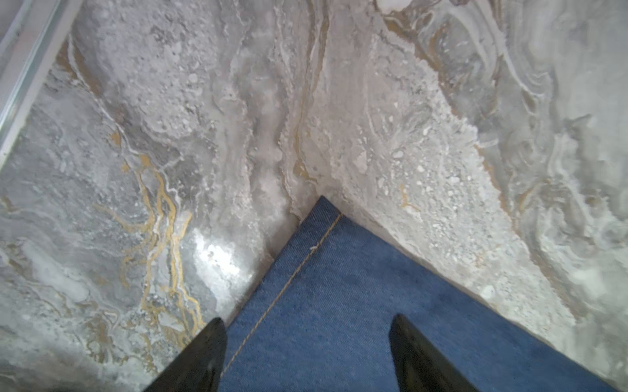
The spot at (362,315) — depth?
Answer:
About 14.0cm
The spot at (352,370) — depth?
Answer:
About 15.1cm
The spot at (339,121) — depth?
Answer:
About 11.4cm
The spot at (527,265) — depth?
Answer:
About 14.9cm
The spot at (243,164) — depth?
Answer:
About 11.4cm
